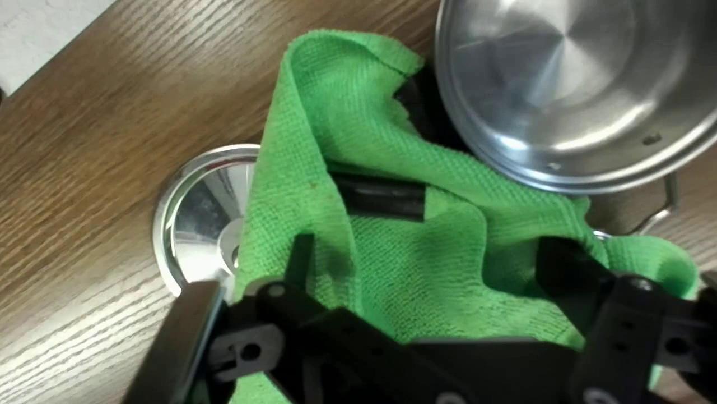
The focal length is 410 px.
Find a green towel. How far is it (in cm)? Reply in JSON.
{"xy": [432, 276], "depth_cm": 15.9}
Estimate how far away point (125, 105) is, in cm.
17.0
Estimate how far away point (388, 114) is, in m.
0.15
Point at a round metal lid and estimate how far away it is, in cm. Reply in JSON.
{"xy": [203, 202], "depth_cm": 18.2}
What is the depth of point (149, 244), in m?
0.19
